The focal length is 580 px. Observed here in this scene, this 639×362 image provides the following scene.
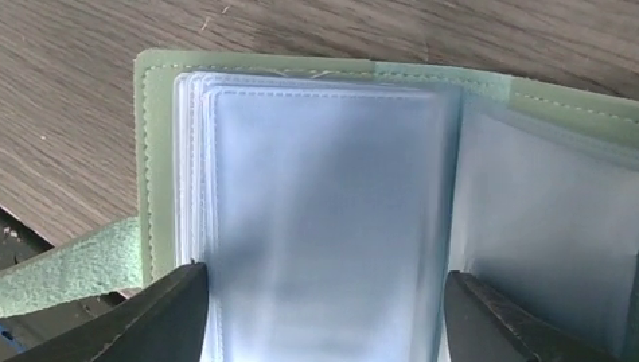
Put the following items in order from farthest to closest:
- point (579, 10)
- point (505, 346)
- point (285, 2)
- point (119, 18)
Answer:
1. point (119, 18)
2. point (285, 2)
3. point (579, 10)
4. point (505, 346)

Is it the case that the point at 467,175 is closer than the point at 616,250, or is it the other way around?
the point at 616,250

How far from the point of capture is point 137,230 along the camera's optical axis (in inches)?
5.73

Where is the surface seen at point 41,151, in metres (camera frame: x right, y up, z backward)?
(-0.116, 0.012, -0.246)

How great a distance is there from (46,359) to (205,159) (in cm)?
6.3

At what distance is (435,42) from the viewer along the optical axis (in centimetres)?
15.0

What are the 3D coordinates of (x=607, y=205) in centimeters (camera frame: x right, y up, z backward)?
(5.3, -0.4, -10.5)

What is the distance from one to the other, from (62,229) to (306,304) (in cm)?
14.9

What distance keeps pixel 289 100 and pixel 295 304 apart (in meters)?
0.052

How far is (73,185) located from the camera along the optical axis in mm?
240

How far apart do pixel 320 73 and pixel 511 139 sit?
5.1 centimetres

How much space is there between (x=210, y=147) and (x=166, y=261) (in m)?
0.032

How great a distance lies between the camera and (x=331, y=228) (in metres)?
0.143

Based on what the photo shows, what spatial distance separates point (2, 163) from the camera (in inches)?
10.37

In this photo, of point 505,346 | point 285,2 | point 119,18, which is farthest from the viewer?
point 119,18

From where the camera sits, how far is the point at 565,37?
134mm

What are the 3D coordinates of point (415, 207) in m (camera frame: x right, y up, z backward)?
(0.023, -0.007, -0.141)

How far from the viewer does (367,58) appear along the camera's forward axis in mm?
161

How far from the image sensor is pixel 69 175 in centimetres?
24.0

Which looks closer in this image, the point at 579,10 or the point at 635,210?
the point at 635,210

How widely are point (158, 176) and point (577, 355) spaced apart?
0.332 ft

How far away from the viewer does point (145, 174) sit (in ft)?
0.472

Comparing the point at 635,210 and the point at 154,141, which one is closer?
the point at 635,210
